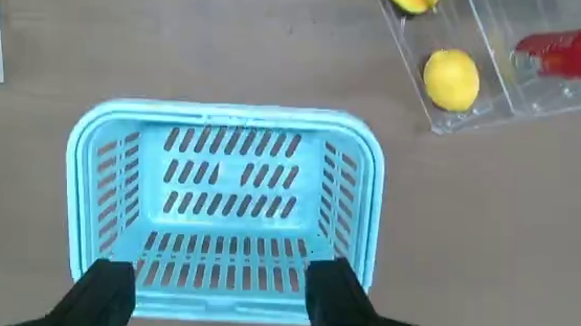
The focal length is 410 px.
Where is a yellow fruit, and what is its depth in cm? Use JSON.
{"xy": [451, 78], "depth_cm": 51.0}
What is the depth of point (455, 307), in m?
0.632
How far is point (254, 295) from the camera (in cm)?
45.5
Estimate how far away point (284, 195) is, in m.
0.597
